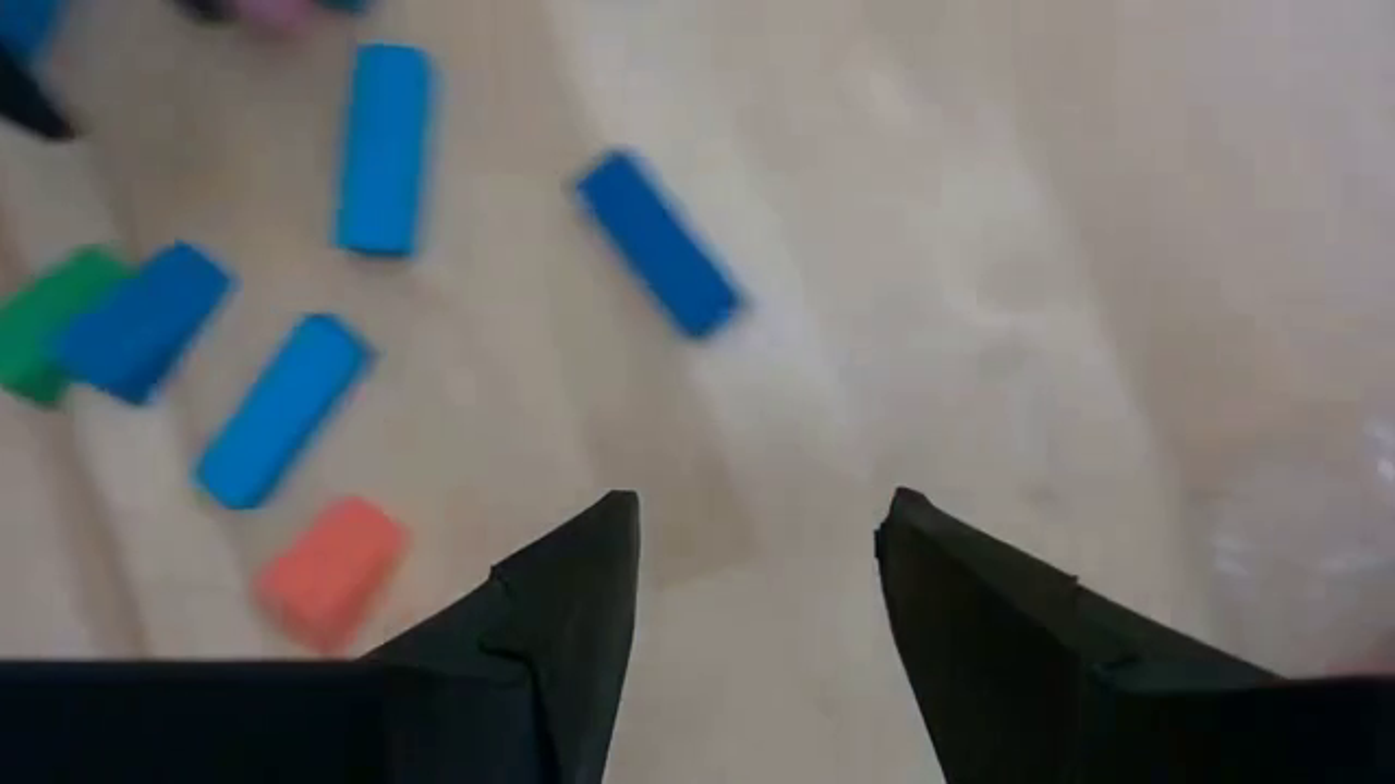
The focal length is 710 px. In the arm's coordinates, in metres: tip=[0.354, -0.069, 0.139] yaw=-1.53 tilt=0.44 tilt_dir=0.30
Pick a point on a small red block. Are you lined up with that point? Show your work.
Small red block: at (321, 580)
Where the gripper would land: (777, 474)
Error right in the image ≈ -0.157 m
Error up in the image ≈ -0.037 m
Image right, in the arm's axes = (cos(yaw), sin(yaw)) = (cos(-1.53), sin(-1.53)) = (0.041, -0.999)
Image up, in the arm's axes = (-sin(yaw), cos(yaw)) = (0.999, 0.041)
Move = error right × image right + error up × image up = -0.157 × (0.041, -0.999) + (-0.037) × (0.999, 0.041) = (-0.043, 0.155) m
Goal = tip + move = (0.354, -0.069) + (-0.043, 0.155) = (0.311, 0.086) m
Length of the move = √((-0.043)² + 0.155²) = 0.161 m
Lined up (within 0.02 m)? 0.161 ≥ 0.02, so no
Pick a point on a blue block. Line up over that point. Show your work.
Blue block: at (676, 268)
Where the gripper would land: (777, 474)
Error right in the image ≈ -0.034 m
Error up in the image ≈ 0.071 m
Image right, in the arm's axes = (cos(yaw), sin(yaw)) = (cos(-1.53), sin(-1.53)) = (0.041, -0.999)
Image up, in the arm's axes = (-sin(yaw), cos(yaw)) = (0.999, 0.041)
Move = error right × image right + error up × image up = -0.034 × (0.041, -0.999) + 0.071 × (0.999, 0.041) = (0.070, 0.037) m
Goal = tip + move = (0.354, -0.069) + (0.070, 0.037) = (0.424, -0.032) m
Length of the move = √(0.070² + 0.037²) = 0.079 m
Lined up to begin with (within 0.02 m)? 0.079 ≥ 0.02, so no
